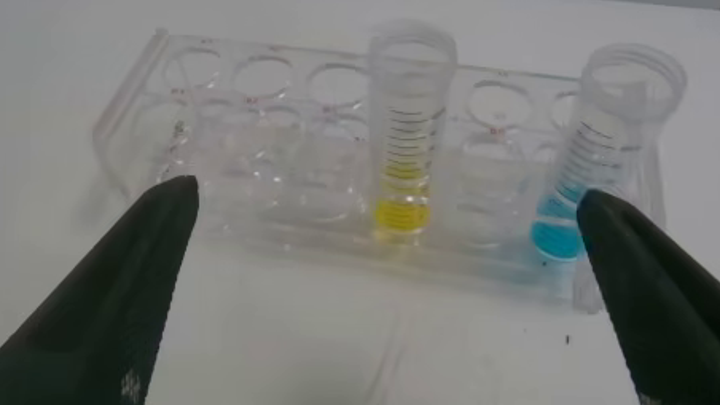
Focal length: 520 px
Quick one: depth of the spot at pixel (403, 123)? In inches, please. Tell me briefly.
In this image, the depth of the spot at pixel (403, 123) is roughly 7.4in.
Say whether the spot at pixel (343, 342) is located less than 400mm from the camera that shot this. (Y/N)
Y
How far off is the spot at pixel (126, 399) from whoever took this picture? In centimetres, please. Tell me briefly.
From where the picture was taken, the spot at pixel (126, 399) is about 8.1cm away.
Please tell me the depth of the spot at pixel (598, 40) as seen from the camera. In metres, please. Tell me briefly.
The spot at pixel (598, 40) lies at roughly 0.367m from the camera.
